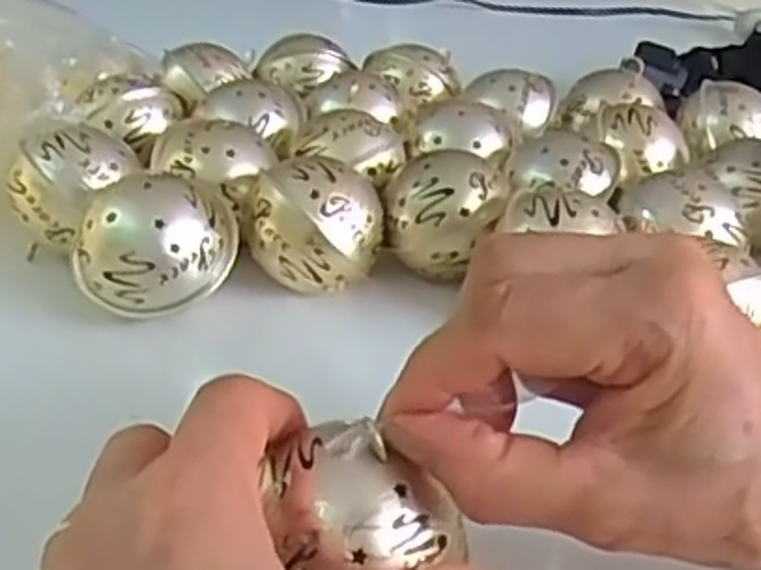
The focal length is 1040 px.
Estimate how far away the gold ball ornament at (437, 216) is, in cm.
43.6
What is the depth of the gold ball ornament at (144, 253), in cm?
39.6
